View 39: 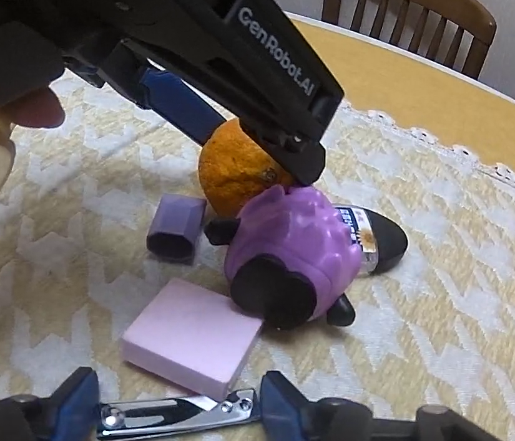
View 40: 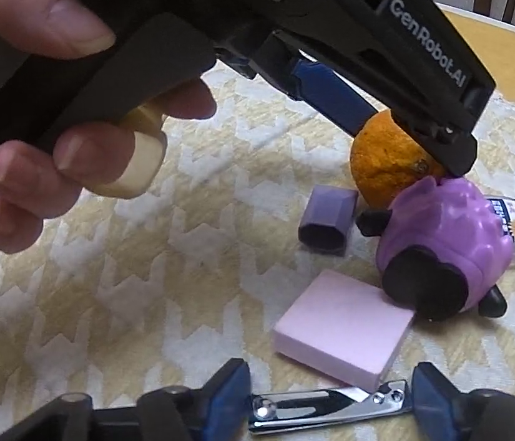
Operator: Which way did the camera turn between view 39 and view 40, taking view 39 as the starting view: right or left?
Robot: left
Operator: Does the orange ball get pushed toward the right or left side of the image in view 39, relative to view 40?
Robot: left
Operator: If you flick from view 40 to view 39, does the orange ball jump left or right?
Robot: left
